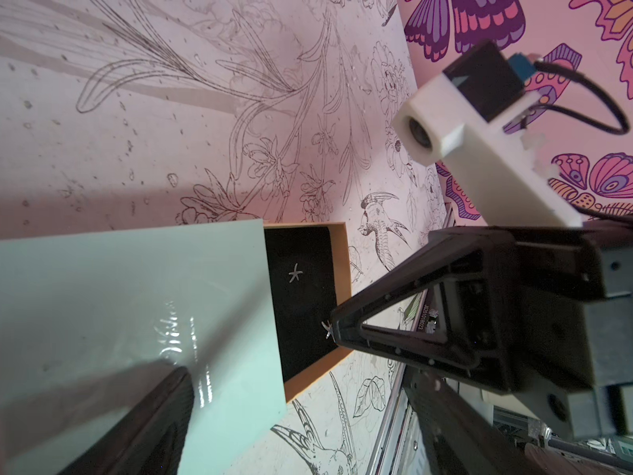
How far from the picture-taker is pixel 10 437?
0.206 ft

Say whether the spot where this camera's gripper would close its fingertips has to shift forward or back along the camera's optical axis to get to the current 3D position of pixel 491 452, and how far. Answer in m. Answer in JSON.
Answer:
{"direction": "back", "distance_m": 0.033}

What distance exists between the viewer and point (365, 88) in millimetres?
316

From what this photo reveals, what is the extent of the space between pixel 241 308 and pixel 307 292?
6.4 centimetres

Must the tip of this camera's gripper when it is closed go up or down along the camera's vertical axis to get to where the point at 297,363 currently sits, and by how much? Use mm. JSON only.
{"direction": "down", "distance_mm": 23}

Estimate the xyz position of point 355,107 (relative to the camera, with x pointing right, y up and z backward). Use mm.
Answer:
(42, 134, -293)

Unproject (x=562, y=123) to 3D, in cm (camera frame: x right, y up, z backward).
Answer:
(38.9, 16.9, -43.6)

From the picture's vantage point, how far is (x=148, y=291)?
89 millimetres

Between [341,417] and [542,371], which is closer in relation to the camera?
[542,371]

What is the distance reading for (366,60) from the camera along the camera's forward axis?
325 mm

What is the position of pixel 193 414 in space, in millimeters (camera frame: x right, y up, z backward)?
(-46, -61, -98)

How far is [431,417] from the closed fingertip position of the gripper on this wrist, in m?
0.042

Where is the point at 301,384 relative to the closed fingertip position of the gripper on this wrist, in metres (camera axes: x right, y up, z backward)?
(-0.005, -0.031, -0.060)

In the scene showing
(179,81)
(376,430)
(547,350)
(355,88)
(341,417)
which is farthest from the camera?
(355,88)

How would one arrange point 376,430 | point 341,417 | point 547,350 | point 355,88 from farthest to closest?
point 355,88 > point 376,430 > point 341,417 > point 547,350

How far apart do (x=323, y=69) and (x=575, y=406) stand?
0.875 feet

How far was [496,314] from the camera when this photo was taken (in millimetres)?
119

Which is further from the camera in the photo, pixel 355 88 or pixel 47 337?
pixel 355 88

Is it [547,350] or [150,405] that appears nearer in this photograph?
[150,405]

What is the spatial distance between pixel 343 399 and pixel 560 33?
21.24 inches

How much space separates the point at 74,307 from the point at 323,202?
0.182 meters

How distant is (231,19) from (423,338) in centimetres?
21.9

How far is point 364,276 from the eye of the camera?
0.914 ft

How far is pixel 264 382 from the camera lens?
0.410 ft

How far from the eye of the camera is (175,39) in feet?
0.456

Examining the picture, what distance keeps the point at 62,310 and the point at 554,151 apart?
0.626 meters

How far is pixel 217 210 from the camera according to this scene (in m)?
0.152
